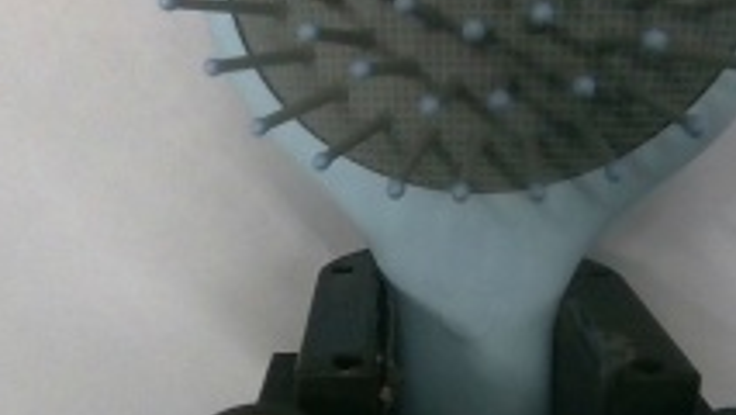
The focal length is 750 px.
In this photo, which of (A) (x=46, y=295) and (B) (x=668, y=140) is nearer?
(B) (x=668, y=140)

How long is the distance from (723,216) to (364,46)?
6.2cm

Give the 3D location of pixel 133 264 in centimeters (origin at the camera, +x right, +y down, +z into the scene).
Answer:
(-3.3, 0.8, 10.8)

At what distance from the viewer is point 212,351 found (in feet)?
0.355

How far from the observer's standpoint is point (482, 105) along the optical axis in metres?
0.078

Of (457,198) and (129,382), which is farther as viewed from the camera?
(129,382)

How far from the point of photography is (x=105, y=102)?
107mm

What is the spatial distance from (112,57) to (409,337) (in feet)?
0.190

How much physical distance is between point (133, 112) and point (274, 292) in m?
0.032

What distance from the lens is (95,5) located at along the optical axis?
0.349ft

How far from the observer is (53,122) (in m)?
0.107

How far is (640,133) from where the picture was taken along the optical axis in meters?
0.077

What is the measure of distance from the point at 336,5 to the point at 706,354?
7.4 centimetres

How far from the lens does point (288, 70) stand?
3.14 inches

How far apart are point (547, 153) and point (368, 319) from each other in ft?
0.083

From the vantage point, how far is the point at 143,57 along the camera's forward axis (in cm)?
10.6

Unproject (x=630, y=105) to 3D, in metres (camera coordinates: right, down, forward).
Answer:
(0.027, -0.010, 0.077)

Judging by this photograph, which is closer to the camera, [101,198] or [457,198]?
[457,198]

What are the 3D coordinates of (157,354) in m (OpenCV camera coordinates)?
(-0.030, 0.021, 0.108)

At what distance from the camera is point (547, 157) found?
78 mm
